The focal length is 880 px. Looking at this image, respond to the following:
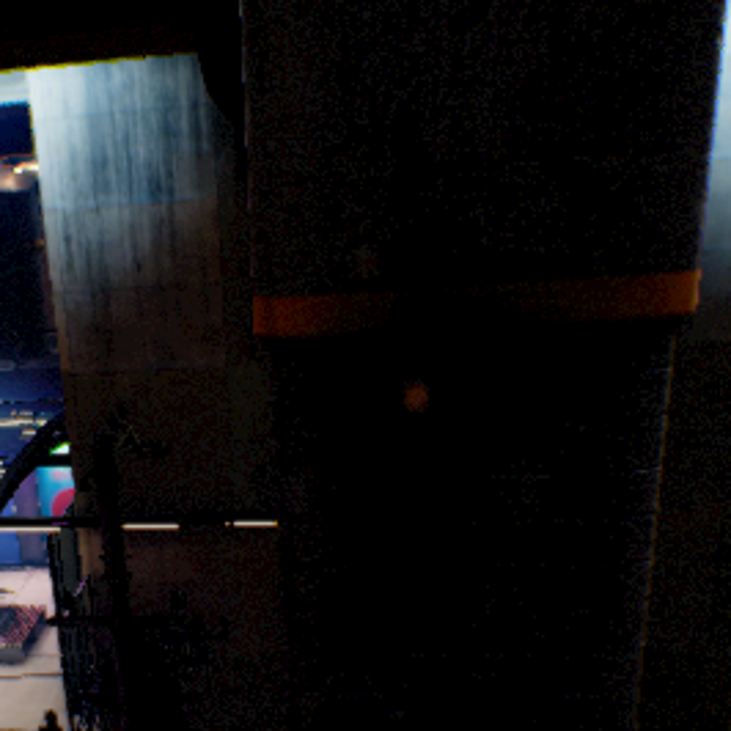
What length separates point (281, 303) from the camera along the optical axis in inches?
276

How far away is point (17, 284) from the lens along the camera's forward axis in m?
36.5

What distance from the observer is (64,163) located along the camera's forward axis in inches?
620

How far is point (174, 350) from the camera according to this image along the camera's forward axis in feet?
54.0

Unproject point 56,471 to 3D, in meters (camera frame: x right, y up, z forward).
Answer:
(-10.71, -3.58, 28.48)

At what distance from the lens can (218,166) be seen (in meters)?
16.0

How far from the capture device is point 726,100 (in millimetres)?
16680

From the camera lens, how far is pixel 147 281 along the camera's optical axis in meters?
16.2

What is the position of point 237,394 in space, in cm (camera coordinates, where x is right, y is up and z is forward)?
(-257, -59, 1671)

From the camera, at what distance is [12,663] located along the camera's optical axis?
22.3 m

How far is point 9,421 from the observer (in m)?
21.4

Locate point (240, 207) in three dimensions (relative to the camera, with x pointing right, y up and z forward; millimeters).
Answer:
(-2418, 2748, 16173)
